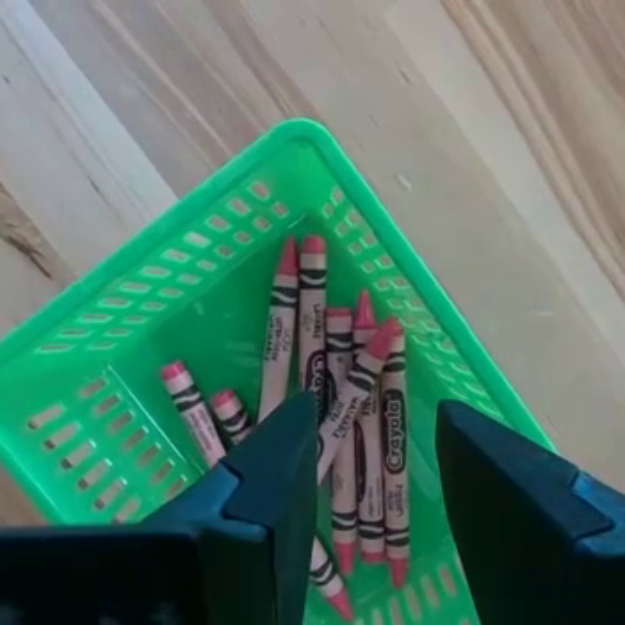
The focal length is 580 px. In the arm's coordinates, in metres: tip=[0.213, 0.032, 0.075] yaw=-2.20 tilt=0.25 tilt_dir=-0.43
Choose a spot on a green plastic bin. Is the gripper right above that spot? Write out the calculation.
Green plastic bin: at (66, 408)
Where the gripper would land: (383, 354)
Gap right in the image ≈ -0.093 m
Gap up in the image ≈ -0.013 m
Image right, in the arm's axes = (cos(yaw), sin(yaw)) = (cos(-2.20), sin(-2.20)) = (-0.589, -0.808)
Image up, in the arm's axes = (-sin(yaw), cos(yaw)) = (0.808, -0.589)
Move = gap right × image right + gap up × image up = -0.093 × (-0.589, -0.808) + (-0.013) × (0.808, -0.589) = (0.044, 0.083) m
Target = tip + move = (0.213, 0.032) + (0.044, 0.083) = (0.257, 0.115) m
Distance to move = √(0.044² + 0.083²) = 0.094 m
Lined up (within 0.02 m)? 0.094 ≥ 0.02, so no
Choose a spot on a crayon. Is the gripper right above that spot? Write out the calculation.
Crayon: at (394, 421)
Where the gripper would land: (383, 354)
Gap right in the image ≈ 0.003 m
Gap up in the image ≈ -0.023 m
Image right, in the arm's axes = (cos(yaw), sin(yaw)) = (cos(-2.20), sin(-2.20)) = (-0.589, -0.808)
Image up, in the arm's axes = (-sin(yaw), cos(yaw)) = (0.808, -0.589)
Move = gap right × image right + gap up × image up = 0.003 × (-0.589, -0.808) + (-0.023) × (0.808, -0.589) = (-0.020, 0.011) m
Target = tip + move = (0.213, 0.032) + (-0.020, 0.011) = (0.193, 0.043) m
Distance to move = √((-0.020)² + 0.011²) = 0.023 m
Lined up (within 0.02 m)? 0.023 ≥ 0.02, so no
